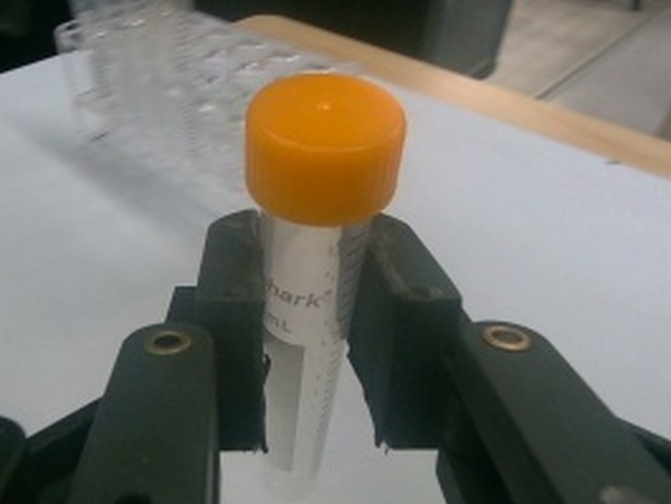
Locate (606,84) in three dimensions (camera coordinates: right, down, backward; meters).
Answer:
(1.006, -0.627, -2.217)

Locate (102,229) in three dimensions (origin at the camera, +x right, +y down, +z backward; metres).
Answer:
(-0.124, -0.012, -0.279)

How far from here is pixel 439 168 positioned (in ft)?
1.16

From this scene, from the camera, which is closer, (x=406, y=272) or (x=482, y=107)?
(x=406, y=272)

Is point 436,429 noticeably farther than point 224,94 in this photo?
No

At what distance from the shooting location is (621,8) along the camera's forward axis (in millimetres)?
2978

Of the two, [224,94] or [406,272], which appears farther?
[224,94]

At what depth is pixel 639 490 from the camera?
2.04 inches

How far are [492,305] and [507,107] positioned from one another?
0.26m

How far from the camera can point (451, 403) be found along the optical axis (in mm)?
80

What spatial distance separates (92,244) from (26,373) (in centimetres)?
8.2

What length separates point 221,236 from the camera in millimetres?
90

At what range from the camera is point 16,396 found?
0.20 metres

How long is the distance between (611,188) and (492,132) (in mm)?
83

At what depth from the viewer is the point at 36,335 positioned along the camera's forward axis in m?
0.22

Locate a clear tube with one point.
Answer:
(305, 327)

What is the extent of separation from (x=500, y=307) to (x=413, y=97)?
216mm

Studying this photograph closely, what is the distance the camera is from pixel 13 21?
5.42 inches
